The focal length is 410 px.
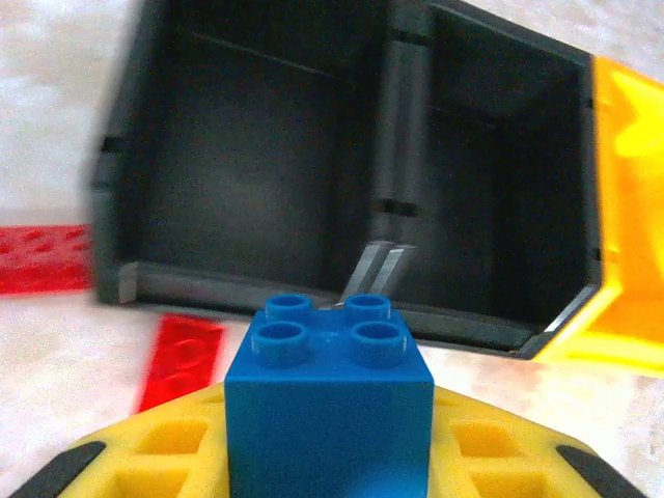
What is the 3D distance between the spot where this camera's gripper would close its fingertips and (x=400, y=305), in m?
0.12

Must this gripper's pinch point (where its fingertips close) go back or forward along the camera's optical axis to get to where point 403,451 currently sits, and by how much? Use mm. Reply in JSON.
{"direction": "back", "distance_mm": 35}

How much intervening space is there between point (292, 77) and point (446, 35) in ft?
0.31

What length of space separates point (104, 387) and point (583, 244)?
0.26 m

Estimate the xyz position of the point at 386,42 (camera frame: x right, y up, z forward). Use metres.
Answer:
(0.030, 0.103, 0.198)

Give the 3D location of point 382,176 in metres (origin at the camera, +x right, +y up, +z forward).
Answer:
(0.025, 0.033, 0.179)

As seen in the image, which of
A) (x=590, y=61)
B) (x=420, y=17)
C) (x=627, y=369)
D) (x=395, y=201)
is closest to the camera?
(x=395, y=201)

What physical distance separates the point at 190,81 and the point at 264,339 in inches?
8.76

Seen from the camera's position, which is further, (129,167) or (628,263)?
(628,263)

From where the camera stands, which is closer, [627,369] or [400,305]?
[400,305]

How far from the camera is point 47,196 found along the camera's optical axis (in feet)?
0.68

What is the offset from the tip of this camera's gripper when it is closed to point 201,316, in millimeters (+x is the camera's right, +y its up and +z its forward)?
(-60, 4, 101)

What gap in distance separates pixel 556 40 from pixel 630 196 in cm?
15.8

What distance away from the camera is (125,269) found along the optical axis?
17.1 centimetres

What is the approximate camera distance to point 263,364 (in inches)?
2.47

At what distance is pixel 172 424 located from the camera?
6.8cm

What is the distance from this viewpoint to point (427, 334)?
0.22 m

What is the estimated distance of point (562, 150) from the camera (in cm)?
23.8

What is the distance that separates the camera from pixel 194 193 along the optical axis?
0.747 ft

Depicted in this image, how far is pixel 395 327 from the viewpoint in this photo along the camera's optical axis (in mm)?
69

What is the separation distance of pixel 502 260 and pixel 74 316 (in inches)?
9.96

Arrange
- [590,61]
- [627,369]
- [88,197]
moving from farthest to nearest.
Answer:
[627,369]
[590,61]
[88,197]

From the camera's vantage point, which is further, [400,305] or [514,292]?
[514,292]

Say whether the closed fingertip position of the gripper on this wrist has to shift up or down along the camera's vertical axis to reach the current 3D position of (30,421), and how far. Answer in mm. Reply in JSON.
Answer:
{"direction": "down", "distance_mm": 45}

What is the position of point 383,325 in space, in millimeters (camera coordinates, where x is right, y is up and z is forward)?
(10, -13, 70)

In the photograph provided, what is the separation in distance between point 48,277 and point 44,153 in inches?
2.84

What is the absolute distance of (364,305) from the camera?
8.5 centimetres
